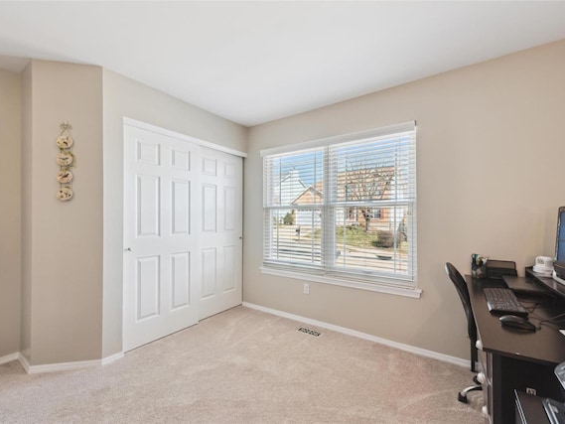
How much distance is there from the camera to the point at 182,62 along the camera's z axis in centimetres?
230

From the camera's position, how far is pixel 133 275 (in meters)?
2.68

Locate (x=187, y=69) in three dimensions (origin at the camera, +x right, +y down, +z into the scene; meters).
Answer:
(-0.85, -1.29, 2.41)

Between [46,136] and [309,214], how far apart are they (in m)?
2.64

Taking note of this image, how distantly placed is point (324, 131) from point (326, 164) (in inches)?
15.4

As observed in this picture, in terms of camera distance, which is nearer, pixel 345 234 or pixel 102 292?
pixel 102 292

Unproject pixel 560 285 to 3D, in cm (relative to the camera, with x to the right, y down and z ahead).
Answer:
(165, 43, 147)

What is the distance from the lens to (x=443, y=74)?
7.63ft

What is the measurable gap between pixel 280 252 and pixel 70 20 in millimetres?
2903

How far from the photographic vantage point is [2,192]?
8.08ft

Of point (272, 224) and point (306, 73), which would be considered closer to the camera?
point (306, 73)

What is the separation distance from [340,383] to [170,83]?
3140 mm

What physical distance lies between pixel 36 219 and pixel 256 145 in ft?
8.09

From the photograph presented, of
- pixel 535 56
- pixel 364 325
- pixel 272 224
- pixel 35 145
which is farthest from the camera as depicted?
pixel 272 224

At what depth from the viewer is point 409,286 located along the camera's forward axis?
2520mm

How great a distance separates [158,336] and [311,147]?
8.93 ft

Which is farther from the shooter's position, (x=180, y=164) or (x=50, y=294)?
(x=180, y=164)

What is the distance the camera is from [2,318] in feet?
8.10

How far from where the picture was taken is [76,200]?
2380 millimetres

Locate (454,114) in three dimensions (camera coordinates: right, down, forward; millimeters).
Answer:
(1553, -877, 2282)

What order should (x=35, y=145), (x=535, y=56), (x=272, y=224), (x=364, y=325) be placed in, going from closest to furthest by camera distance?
(x=535, y=56) < (x=35, y=145) < (x=364, y=325) < (x=272, y=224)

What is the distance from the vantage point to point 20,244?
99.4 inches

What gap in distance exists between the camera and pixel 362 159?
2853 mm
